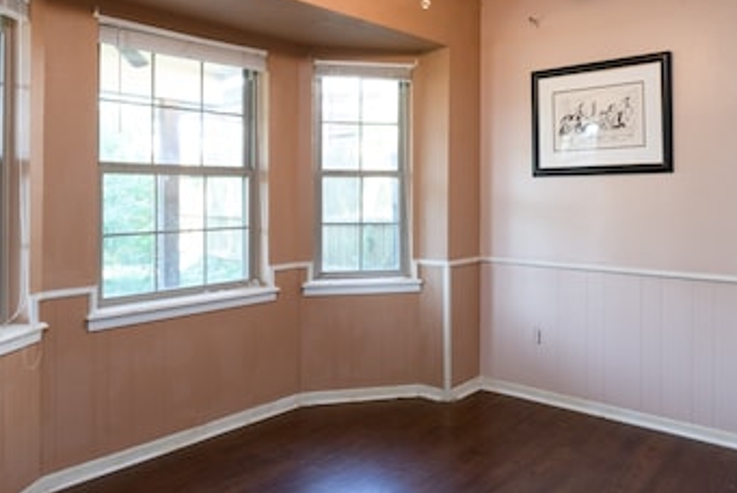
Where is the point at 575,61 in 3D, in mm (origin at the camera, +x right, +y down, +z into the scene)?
(1220, -1085, 3275)

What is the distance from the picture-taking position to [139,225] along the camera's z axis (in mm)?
3011

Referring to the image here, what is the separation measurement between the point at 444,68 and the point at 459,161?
0.58 m

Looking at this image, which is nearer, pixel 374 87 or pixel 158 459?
pixel 158 459

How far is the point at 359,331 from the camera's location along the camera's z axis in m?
3.71

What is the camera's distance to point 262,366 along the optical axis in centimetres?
349

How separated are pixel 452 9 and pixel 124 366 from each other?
104 inches

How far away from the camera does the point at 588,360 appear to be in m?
3.39

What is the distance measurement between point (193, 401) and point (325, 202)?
1.30 m

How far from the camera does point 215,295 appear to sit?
128 inches

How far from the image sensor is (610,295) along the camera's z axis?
10.7 ft

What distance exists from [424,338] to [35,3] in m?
2.64

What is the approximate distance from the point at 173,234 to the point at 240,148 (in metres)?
0.60

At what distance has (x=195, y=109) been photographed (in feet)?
10.3

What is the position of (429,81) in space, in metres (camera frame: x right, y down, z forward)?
(0.39, -1.04, 3.62)

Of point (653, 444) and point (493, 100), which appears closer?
point (653, 444)

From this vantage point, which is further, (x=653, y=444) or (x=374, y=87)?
(x=374, y=87)

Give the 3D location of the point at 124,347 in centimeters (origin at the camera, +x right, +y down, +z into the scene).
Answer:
(-111, 45, 294)

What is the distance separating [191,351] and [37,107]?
1345mm

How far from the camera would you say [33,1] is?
2494mm

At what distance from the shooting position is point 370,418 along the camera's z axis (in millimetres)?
3441
